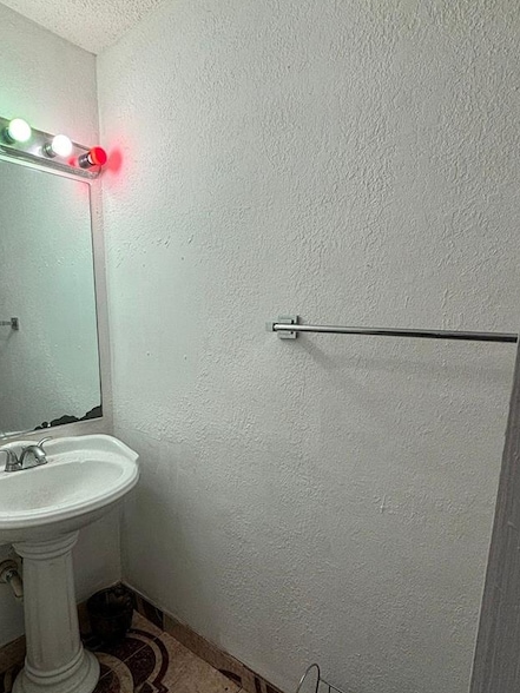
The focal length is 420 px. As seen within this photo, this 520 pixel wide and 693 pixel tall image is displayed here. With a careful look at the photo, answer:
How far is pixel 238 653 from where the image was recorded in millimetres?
1349

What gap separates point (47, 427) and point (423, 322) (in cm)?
131

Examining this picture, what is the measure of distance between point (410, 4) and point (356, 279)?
0.55 meters

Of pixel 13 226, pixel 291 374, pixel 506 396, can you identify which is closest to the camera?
pixel 506 396

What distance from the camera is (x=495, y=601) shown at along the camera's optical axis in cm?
37

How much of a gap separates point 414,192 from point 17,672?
1.99 m

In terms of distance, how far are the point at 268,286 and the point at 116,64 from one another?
1.02 m

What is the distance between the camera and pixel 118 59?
1543 mm

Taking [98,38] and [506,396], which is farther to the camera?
[98,38]

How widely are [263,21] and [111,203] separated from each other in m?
0.76

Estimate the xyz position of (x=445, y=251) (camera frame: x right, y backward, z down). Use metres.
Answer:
(0.39, -0.98, -0.19)

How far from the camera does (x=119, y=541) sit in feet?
5.63

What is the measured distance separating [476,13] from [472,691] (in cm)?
112

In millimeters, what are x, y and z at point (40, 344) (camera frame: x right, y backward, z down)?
(-818, -1482, -2)

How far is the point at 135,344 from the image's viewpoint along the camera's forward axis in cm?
158

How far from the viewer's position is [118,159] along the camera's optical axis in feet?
5.20

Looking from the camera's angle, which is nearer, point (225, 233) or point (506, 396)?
point (506, 396)

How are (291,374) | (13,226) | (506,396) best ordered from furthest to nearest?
(13,226), (291,374), (506,396)

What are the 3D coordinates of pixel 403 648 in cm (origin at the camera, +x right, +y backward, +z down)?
(37, -103, 79)

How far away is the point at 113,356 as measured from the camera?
65.7 inches

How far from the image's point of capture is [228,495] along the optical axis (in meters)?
1.35

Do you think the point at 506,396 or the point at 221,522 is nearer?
the point at 506,396

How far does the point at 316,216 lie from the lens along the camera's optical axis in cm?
115
